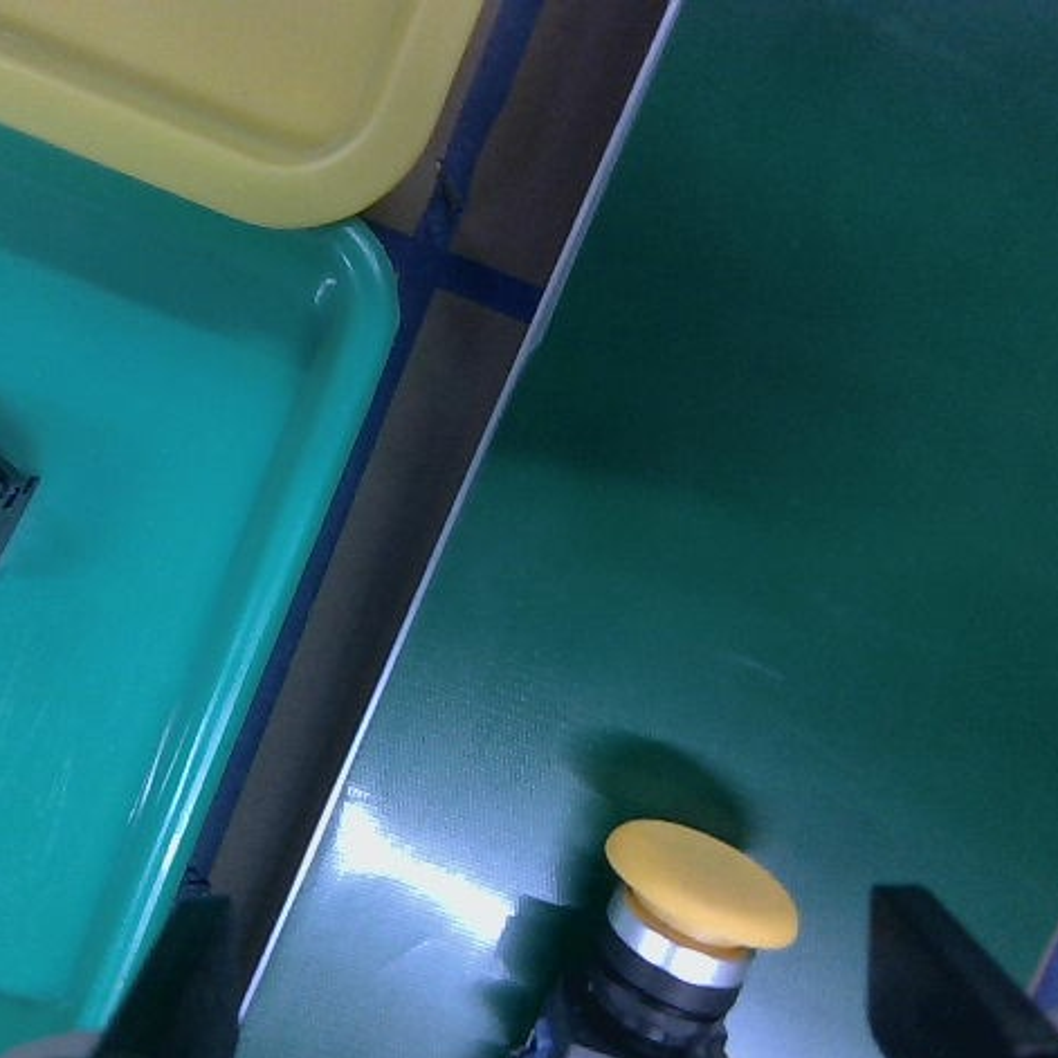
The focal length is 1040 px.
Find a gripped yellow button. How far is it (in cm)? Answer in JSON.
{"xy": [704, 892], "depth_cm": 19.9}
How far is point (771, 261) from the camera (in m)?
0.207
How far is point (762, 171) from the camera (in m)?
0.205
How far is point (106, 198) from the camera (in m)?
0.266
